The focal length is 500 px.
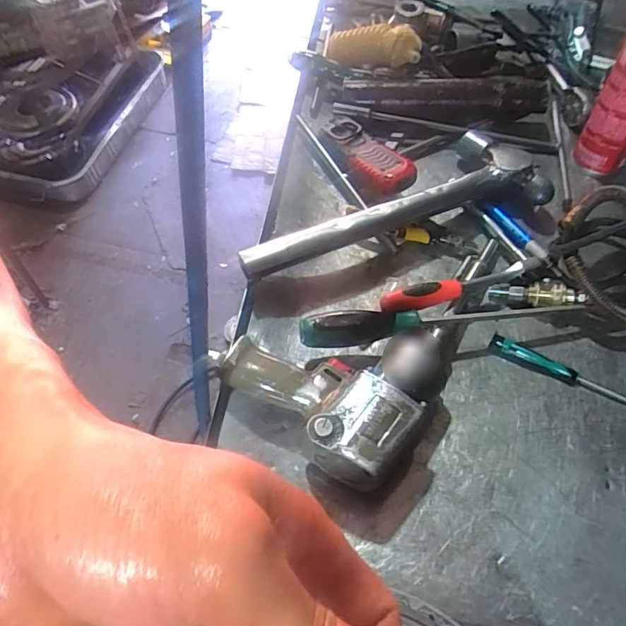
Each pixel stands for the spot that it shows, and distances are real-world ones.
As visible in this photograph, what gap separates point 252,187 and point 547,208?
1304mm

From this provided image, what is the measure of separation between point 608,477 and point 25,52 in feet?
6.767

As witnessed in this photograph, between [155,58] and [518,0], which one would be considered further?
[155,58]

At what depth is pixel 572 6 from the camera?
0.773 meters

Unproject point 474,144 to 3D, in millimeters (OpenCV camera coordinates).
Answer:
(207, -216, 633)

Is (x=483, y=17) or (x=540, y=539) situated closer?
(x=540, y=539)

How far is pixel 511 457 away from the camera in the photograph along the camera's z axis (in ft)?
1.467

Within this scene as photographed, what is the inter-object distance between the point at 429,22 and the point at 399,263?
473 millimetres

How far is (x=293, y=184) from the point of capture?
0.652 metres

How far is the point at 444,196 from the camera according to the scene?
22.09 inches

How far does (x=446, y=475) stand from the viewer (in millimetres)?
442

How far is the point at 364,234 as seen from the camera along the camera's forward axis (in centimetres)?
53.0

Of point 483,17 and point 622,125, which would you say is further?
point 483,17

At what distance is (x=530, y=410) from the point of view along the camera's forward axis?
0.477 m

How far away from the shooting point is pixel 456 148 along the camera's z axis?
650mm

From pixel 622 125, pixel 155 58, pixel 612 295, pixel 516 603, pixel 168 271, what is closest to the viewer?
pixel 516 603

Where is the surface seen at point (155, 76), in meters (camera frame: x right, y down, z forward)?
(-0.713, -1.067, 2.227)

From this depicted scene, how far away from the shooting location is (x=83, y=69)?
1912 mm

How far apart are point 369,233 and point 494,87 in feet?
0.964

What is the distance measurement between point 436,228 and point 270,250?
21.4 centimetres

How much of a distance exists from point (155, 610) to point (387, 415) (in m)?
0.300

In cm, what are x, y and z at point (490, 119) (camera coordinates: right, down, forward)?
(24.6, -26.7, 68.2)

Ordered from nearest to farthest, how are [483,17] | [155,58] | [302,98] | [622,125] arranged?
[622,125]
[302,98]
[483,17]
[155,58]
